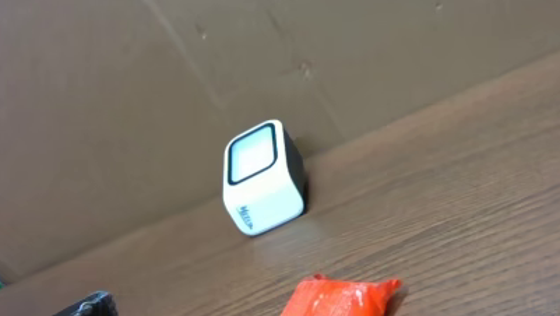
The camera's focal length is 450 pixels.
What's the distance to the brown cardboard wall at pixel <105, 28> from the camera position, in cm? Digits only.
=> 67.0
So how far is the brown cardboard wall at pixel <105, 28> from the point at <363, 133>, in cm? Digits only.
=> 39.5
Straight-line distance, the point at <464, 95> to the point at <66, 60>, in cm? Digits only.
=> 57.8
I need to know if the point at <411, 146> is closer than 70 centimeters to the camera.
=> yes
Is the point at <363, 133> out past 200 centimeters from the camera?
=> no
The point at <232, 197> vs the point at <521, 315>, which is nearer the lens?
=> point at <521, 315>
